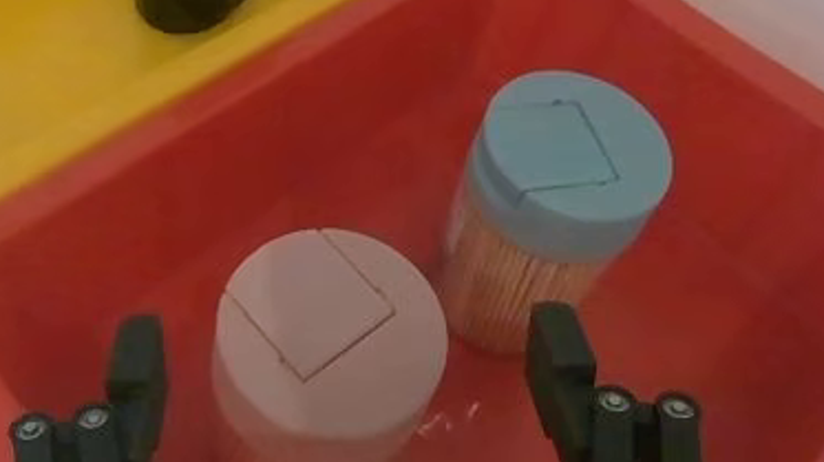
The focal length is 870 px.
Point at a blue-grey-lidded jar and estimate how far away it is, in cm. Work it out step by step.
Position in the image: (566, 177)
Opposite edges: (464, 175), (619, 252)
Span in the image = sqrt((619 - 464)^2 + (252 - 175)^2) = 173 px
Physical span ≈ 4.4 cm
Distance = focal length * physical span / span in the image = 870 * 4.4 / 173 = 22.1 cm
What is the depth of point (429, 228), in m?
0.31
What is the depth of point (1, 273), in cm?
22.6
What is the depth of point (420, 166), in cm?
32.5
